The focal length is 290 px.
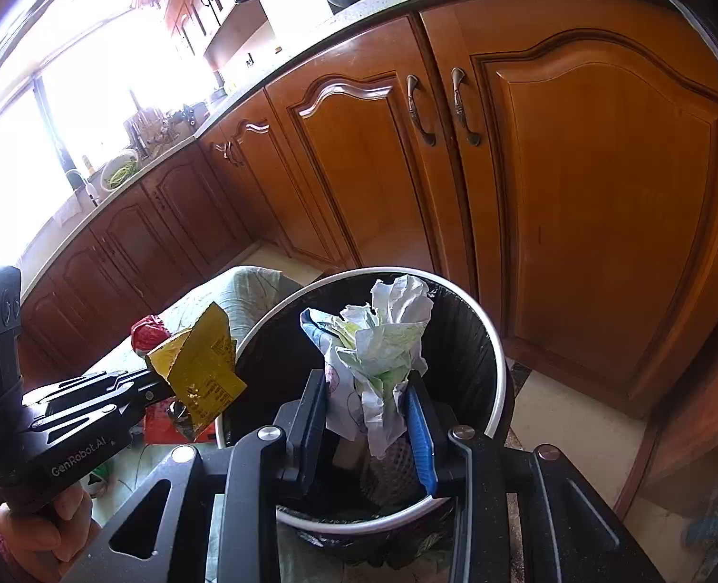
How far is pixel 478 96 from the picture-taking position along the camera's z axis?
0.927ft

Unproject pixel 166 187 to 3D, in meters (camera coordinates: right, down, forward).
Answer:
(-0.951, -0.525, 1.158)

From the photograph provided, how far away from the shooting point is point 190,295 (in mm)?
410

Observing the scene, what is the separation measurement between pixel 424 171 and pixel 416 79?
0.522 ft

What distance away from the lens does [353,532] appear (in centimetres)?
10.4

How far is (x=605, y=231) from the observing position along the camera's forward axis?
268mm

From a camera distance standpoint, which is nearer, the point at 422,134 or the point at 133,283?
the point at 422,134

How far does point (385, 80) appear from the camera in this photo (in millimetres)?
353

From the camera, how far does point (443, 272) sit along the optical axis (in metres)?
0.585

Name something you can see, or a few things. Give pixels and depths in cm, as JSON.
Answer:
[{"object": "crumpled paper ball", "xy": [379, 352], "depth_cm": 11.1}, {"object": "wrapper", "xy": [198, 366], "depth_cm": 11.9}]

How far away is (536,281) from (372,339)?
419mm

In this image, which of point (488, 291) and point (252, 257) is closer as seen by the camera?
point (488, 291)

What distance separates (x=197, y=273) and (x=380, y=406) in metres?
1.583

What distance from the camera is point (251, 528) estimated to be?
4.2 centimetres

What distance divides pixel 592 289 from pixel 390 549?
42.1 centimetres

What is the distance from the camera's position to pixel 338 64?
378 millimetres

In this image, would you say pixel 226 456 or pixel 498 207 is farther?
pixel 498 207

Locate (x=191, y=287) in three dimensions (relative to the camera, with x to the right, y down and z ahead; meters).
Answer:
(-0.907, -0.030, 1.403)
